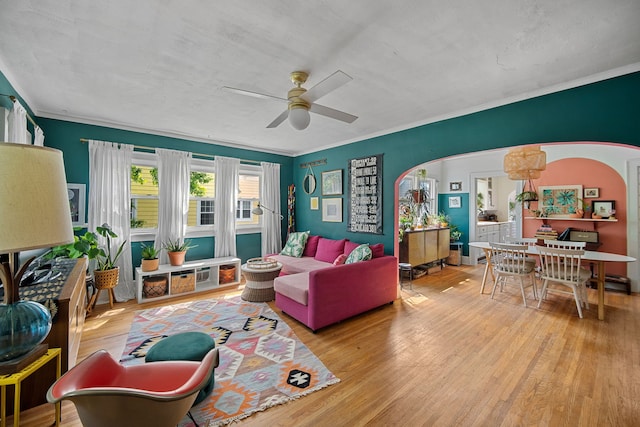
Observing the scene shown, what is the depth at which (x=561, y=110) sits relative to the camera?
2.62m

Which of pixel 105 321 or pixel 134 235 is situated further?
pixel 134 235

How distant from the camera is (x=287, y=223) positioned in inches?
239

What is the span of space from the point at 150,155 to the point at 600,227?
316 inches

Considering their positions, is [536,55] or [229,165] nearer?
[536,55]

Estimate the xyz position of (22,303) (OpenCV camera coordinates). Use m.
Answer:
(-1.33, 0.40, 1.18)

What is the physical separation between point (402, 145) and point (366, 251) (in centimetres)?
172

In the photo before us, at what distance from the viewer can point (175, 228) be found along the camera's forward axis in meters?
4.45

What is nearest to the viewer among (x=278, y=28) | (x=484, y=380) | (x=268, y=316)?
(x=278, y=28)

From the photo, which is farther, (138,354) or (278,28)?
(138,354)

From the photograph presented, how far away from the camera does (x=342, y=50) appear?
204cm

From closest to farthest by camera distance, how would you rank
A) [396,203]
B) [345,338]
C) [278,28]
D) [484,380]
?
[278,28]
[484,380]
[345,338]
[396,203]

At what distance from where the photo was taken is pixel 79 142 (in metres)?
3.79

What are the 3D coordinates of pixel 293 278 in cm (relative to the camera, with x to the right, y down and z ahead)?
(-35, 86, 347)

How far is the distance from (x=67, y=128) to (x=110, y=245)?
5.73 ft

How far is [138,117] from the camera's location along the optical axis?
368 cm

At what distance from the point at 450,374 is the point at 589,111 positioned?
108 inches

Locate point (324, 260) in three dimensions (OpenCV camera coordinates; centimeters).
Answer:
(8, 84, 469)

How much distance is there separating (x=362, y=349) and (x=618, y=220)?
5.37 m

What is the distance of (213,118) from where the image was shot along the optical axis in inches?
144

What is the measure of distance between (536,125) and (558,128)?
7.4 inches

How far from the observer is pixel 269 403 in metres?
1.89

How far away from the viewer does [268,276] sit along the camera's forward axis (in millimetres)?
3955
